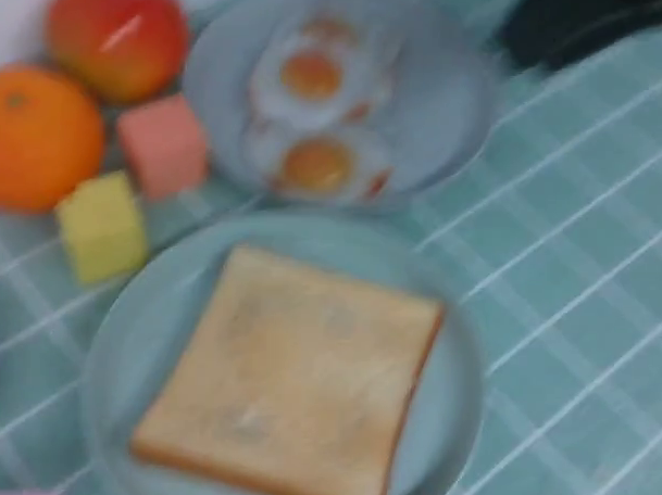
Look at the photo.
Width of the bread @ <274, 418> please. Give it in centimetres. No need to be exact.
around 11 centimetres
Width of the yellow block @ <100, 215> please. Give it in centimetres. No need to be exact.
around 4 centimetres
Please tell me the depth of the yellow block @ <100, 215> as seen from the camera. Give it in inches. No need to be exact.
around 19 inches
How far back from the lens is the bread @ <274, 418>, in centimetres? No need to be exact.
around 45 centimetres
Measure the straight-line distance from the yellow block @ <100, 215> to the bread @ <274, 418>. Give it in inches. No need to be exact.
around 5 inches
